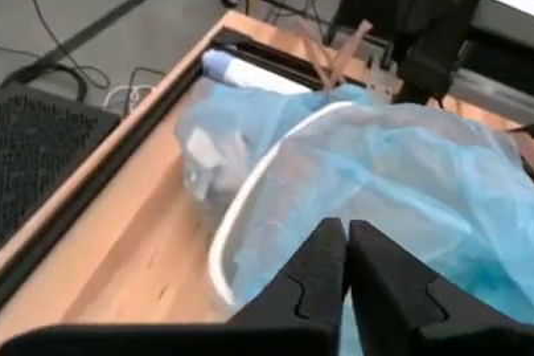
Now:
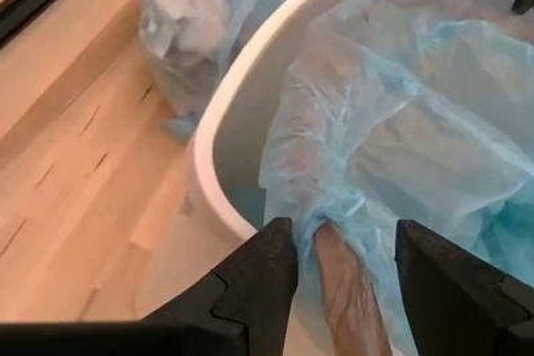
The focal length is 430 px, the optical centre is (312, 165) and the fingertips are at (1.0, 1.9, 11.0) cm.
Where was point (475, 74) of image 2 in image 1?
[418, 167]
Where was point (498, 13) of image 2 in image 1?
[429, 121]
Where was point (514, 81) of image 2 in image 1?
[445, 168]
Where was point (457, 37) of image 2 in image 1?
[399, 141]
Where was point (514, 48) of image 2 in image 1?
[440, 145]
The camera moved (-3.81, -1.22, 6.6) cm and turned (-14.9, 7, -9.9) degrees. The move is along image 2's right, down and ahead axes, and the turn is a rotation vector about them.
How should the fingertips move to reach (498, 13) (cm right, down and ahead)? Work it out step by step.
Match in image 1: (429, 121)
Lens distortion: small
Corrected for the turn = (429, 121) rotated by (14.9, -7, 9.9) degrees = (395, 23)
Parallax in x = 395 - 498 = -103 px
Pixels from centre = 395 - 312 = 83 px
Depth = (focal length × move right - pixels from centre × move ahead) / parallax = (430 × (-3.81) - 83 × 6.6) / (-103) = (-1638.3 - 547.8) / (-103) = -2186.1 / (-103) = 21.2 cm
Right of the camera = (x - centre x) × depth / focal length = (498 - 312) × 21.2 / 430 = 9.2 cm
Down from the camera = (y - centre y) × depth / focal length = (13 - 165) × 21.2 / 430 = -7.5 cm
Offset = (right, down, depth) - fingertips = (9.2, -7.5, 21.2) - (1.0, 1.9, 11.0) = (8.2, -9.4, 10.2) cm
Is that point where the fingertips would close? no
